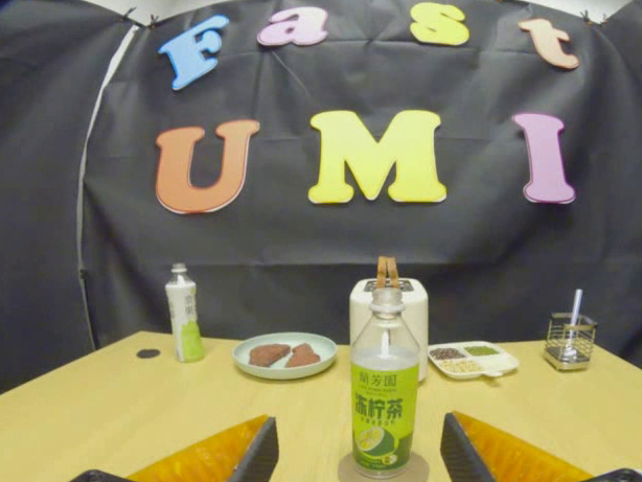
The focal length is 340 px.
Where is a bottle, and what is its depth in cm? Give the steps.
Position in the image: (385, 387)
Endpoints: (351, 381), (417, 381)
Size in the image = 417 − 351 = 66 px
Real size ≈ 5.7 cm
Distance = focal length × real size / size in the image = 340 × 5.7 / 66 = 29.4 cm
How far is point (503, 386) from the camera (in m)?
0.489
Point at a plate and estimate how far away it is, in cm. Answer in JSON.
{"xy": [285, 356], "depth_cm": 63.5}
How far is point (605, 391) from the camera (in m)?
0.415
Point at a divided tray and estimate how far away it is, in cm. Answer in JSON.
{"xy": [474, 360], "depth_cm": 58.7}
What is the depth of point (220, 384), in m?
0.507
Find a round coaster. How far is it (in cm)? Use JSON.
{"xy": [383, 478], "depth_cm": 28.9}
